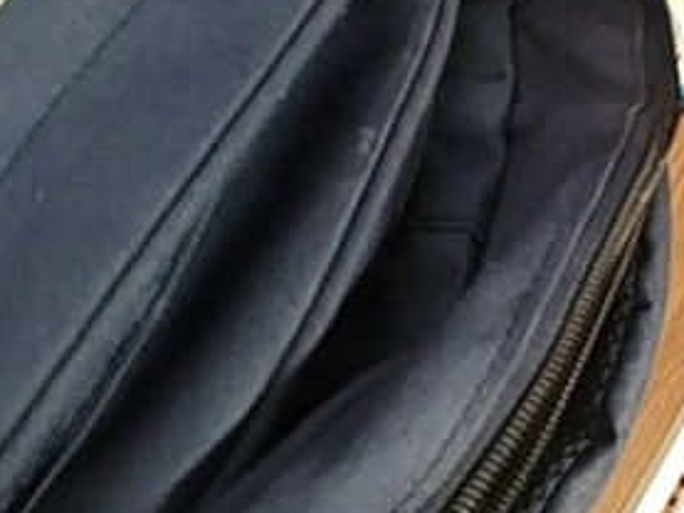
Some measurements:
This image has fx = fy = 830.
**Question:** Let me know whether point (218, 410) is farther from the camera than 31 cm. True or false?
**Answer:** False

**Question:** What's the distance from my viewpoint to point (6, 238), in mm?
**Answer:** 128

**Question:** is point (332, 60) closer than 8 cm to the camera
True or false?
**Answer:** False

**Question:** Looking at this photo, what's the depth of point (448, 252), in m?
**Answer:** 0.16

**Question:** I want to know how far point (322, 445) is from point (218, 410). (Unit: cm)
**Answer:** 2

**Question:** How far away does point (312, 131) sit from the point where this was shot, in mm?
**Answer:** 157

